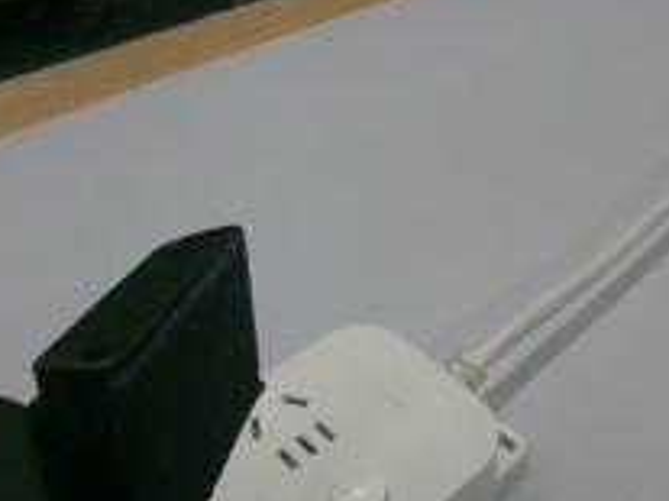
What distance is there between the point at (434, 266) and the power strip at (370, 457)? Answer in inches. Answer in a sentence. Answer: The segment joining the point at (434, 266) and the power strip at (370, 457) has a length of 4.7 inches.
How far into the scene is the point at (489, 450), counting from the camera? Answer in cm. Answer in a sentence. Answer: In camera coordinates, the point at (489, 450) has a depth of 18.7 centimeters.
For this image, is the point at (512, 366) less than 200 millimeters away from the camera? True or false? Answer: False
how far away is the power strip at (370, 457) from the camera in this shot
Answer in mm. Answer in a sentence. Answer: The camera sees the power strip at (370, 457) at a depth of 190 millimeters.
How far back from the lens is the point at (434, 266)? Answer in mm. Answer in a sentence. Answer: From the lens, the point at (434, 266) is about 293 millimeters away.
